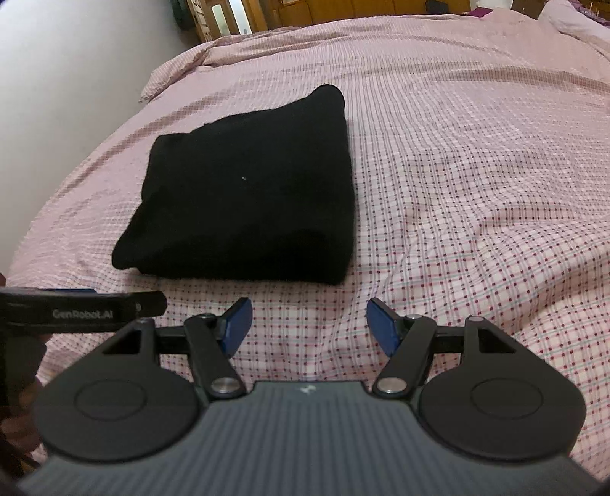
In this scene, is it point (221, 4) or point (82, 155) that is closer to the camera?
point (82, 155)

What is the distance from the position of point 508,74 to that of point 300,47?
783 millimetres

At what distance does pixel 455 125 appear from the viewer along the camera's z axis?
283 millimetres

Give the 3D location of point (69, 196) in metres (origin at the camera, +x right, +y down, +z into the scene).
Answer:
(-0.559, -0.103, 0.473)

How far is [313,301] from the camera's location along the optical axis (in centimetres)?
18.0

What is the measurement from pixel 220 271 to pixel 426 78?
440mm

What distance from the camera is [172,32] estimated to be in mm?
2270

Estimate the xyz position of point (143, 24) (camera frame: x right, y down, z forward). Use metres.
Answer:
(-1.671, -2.155, 1.828)

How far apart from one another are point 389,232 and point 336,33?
3.379ft

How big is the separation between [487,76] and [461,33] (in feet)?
2.032

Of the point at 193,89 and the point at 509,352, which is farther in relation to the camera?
the point at 193,89

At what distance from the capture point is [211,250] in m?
0.190

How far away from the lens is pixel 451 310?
14.7cm

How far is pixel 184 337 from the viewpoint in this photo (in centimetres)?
8.3

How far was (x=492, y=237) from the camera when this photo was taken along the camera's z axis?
174 millimetres

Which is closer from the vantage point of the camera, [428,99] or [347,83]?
[428,99]

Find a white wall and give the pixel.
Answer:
[76,57]

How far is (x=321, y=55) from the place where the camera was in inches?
26.44
